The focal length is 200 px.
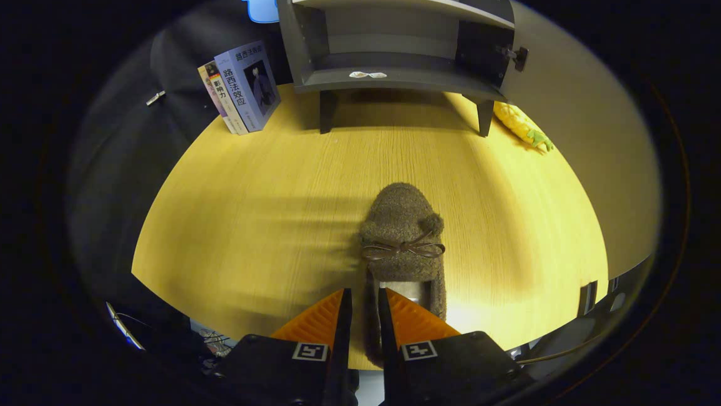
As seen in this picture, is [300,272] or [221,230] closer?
[300,272]

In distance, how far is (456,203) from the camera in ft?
0.909

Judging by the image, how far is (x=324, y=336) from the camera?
7.4 cm

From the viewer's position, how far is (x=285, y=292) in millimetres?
223

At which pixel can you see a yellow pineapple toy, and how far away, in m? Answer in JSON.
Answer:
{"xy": [520, 124], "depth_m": 0.319}

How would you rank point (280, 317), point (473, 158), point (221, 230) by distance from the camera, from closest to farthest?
point (280, 317), point (221, 230), point (473, 158)

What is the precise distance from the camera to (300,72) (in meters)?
0.238

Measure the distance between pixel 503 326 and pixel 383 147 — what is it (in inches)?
14.89

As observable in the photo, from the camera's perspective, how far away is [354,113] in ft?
1.359

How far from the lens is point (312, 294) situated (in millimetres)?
221

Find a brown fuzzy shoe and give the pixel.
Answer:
(402,224)

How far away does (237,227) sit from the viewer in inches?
10.99

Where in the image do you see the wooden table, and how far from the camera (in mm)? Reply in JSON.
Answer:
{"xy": [255, 210], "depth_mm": 296}

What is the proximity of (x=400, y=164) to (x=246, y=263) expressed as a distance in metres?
0.294

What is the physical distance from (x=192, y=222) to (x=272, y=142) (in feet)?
0.814

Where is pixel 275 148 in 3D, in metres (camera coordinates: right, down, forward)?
(-0.170, -0.124, 0.373)

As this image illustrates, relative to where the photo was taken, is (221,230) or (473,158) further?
(473,158)

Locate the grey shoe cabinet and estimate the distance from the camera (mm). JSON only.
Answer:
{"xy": [392, 77], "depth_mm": 258}

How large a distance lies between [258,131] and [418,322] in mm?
504

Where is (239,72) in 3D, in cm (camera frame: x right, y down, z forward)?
(-24.1, -29.6, 26.7)

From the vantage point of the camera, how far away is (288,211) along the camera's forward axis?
0.293 meters
